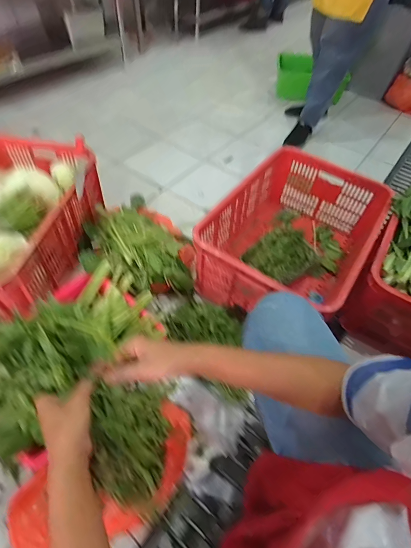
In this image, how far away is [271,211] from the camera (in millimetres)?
1252

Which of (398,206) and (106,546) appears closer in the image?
(106,546)

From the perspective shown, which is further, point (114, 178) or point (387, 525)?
point (114, 178)

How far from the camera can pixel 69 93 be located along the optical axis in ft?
6.553

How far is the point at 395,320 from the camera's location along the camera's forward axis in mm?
845

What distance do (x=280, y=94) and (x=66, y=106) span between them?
4.713ft

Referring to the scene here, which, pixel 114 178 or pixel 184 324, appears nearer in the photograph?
pixel 184 324

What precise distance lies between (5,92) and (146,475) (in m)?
2.159

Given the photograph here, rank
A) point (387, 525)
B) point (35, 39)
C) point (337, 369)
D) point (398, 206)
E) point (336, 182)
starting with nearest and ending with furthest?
1. point (387, 525)
2. point (337, 369)
3. point (398, 206)
4. point (336, 182)
5. point (35, 39)

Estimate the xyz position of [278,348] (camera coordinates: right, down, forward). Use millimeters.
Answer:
(115, 117, 480)

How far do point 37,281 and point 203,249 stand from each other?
1.552 feet

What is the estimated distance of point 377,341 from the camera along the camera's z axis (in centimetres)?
93.1

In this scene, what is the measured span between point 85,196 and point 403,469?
3.452 ft

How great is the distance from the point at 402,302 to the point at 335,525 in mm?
650

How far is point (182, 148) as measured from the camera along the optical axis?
5.319ft

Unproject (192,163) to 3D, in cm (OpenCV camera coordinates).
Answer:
(-6.3, -52.9, 145.8)

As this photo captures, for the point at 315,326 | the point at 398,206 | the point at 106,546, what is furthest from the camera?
the point at 398,206

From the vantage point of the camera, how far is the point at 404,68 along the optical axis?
186.8cm

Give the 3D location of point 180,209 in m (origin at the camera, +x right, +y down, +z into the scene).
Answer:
(-0.102, -0.267, 1.262)

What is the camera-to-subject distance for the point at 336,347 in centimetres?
48.8

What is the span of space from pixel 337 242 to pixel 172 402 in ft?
2.803

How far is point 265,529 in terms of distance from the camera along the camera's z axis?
42.6cm

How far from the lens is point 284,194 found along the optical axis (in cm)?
128.1
